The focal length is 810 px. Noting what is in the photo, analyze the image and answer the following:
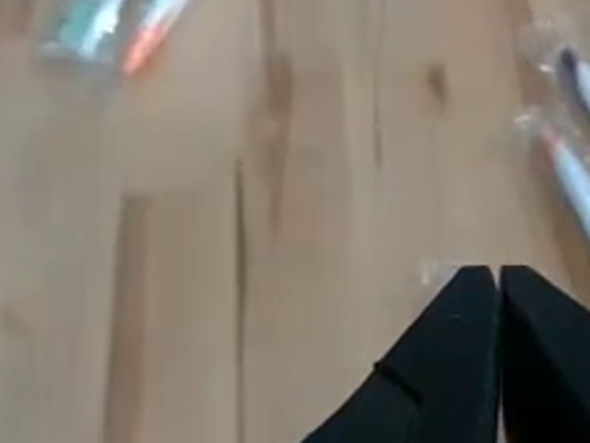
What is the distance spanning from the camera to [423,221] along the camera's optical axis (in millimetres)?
307

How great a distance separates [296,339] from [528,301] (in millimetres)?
204

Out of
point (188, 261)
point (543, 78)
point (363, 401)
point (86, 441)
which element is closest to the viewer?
point (363, 401)

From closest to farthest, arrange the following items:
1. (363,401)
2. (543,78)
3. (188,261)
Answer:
1. (363,401)
2. (188,261)
3. (543,78)

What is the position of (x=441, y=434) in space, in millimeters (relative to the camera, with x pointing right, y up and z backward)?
(12, -16, -63)

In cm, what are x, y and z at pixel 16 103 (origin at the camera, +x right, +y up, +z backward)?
(-11.0, 4.8, -34.8)

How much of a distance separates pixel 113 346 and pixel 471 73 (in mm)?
176

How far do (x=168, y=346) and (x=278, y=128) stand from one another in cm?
9.5

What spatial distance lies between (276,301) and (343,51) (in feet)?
0.380

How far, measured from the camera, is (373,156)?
1.058 feet

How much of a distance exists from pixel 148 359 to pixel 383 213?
98mm

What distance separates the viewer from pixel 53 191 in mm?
328

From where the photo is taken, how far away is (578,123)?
0.319 metres

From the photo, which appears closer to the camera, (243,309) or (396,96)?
(243,309)

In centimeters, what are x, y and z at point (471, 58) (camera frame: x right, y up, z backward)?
(7.6, 7.0, -34.0)

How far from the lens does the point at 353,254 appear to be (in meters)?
0.303

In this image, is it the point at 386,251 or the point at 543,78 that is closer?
the point at 386,251

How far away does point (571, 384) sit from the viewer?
70 millimetres

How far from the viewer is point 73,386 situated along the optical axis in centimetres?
29.1

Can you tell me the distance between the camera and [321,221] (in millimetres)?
311

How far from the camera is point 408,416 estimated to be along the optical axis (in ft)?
0.218

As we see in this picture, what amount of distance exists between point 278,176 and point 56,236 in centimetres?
8.3

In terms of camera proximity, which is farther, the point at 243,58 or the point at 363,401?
the point at 243,58
